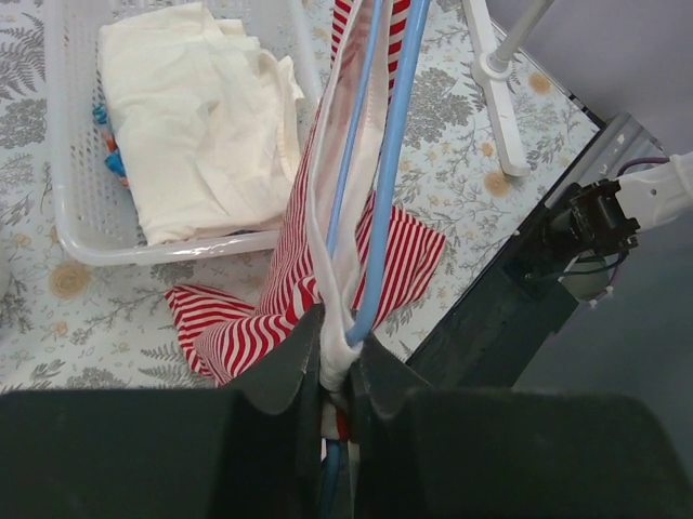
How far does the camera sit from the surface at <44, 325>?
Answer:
Roughly 44.1 cm from the viewpoint.
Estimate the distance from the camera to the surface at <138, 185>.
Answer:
Looks like 45.1 cm.
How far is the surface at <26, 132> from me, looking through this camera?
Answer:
Around 48.7 cm.
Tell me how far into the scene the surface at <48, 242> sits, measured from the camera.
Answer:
Close to 46.3 cm.
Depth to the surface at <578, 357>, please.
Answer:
Estimated at 57.5 cm.
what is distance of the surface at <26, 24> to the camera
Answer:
52.2 cm.
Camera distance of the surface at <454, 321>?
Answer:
That's 54.6 cm.
